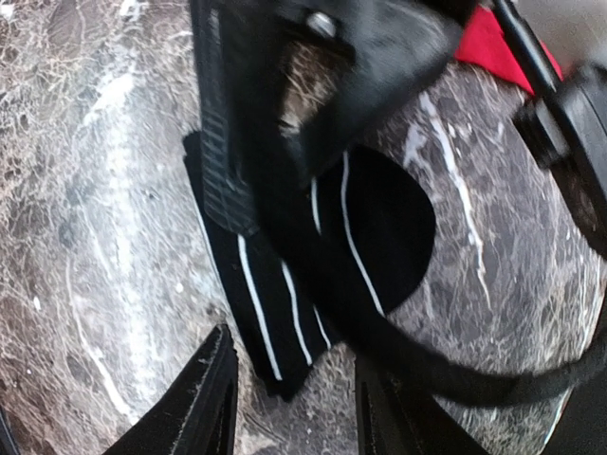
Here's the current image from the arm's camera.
camera to pixel (285, 164) distance pls
In cm, please.
8.1
camera to pixel (405, 280) distance pls
In cm, please.
12.6
camera to pixel (76, 155) distance pls
In cm, please.
10.4
camera to pixel (487, 323) distance pls
In cm, please.
13.6
camera to pixel (363, 99) distance pls
In cm, please.
6.1
camera to pixel (479, 210) distance pls
In cm, please.
13.3
I'm wondering how far pixel (479, 210) is from pixel (487, 323). In cm, please.
5.6
